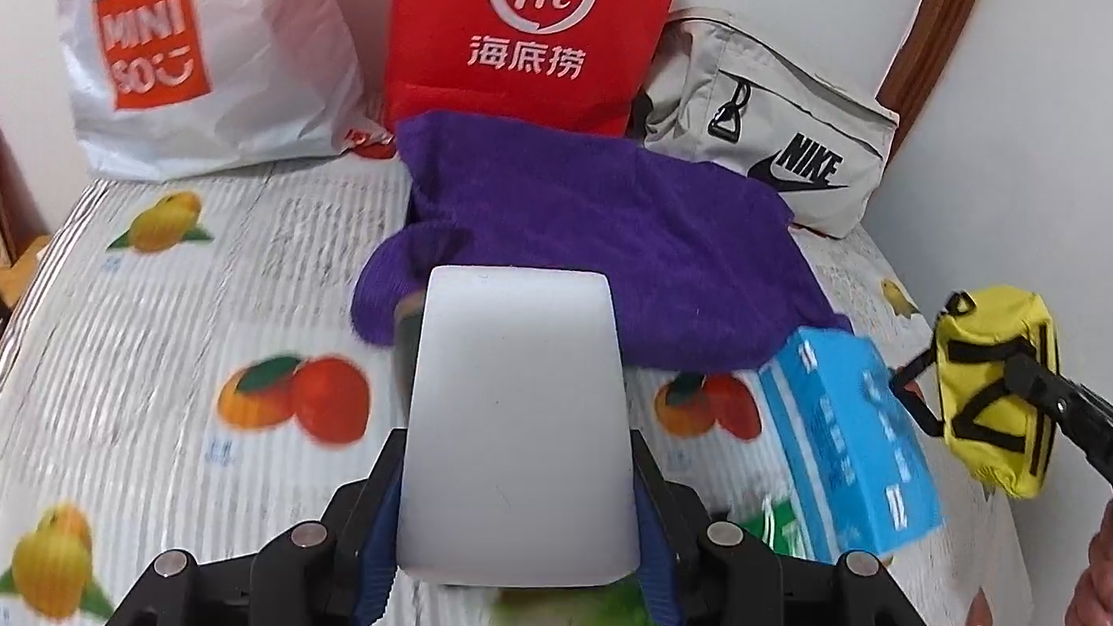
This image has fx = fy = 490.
If I'm looking through this camera, how far away is the blue packet?
Approximately 22.4 centimeters.

So which is further, the fruit-print bedsheet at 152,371 or the red paper bag at 539,1?
The red paper bag.

What's the distance between the white foam block at 514,426 and the red paper bag at 539,1?
Approximately 34.4 centimeters.

I want to know how far the purple towel is from the camera.
Approximately 36.1 centimeters.

For the white foam block and the white Miniso bag at 199,9, which is farther from the camera?
The white Miniso bag.

For a two-finger grasp, how wide is the white foam block?
Approximately 5.1 centimeters.

